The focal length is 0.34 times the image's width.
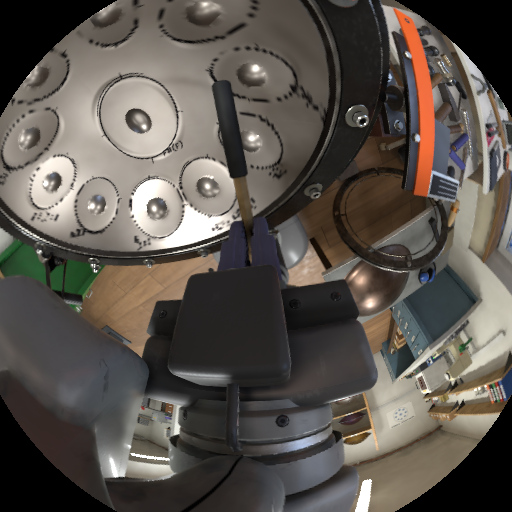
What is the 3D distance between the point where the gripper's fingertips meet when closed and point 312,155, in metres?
0.163

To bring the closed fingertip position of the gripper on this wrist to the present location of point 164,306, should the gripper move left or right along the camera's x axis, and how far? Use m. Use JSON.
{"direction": "left", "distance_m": 0.040}

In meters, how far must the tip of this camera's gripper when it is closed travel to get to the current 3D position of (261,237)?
0.037

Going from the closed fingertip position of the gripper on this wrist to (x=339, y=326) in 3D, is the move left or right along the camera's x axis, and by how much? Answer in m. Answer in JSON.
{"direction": "right", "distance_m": 0.036}

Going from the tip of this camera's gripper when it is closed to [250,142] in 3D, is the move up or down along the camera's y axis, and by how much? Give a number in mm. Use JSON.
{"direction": "up", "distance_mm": 158}

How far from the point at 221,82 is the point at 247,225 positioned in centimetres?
11.8

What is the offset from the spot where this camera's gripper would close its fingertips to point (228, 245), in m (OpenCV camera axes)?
(-0.014, 0.014, -0.036)

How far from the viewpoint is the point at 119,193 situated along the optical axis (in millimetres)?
279

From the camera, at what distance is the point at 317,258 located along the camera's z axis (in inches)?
47.69

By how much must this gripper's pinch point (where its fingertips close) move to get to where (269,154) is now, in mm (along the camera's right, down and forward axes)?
(27, -144, 96)

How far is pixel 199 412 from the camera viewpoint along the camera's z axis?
3.6 centimetres

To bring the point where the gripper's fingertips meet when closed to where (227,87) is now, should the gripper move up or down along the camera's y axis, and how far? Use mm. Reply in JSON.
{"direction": "up", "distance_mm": 97}

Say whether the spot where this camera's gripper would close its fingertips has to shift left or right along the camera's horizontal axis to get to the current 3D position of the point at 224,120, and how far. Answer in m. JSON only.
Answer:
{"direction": "left", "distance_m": 0.017}

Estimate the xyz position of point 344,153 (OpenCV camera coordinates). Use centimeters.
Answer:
(12.4, -14.4, 19.5)

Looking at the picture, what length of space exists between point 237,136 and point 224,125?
0.042 ft

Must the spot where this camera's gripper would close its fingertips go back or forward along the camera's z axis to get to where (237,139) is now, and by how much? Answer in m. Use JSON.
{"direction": "back", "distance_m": 0.052}

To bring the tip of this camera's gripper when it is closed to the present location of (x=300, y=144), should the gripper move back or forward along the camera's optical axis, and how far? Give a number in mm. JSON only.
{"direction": "forward", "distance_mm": 57}

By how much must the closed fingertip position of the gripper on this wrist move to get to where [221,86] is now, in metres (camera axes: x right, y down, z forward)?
(-0.019, -0.097, -0.077)

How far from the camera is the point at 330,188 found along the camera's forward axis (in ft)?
3.022
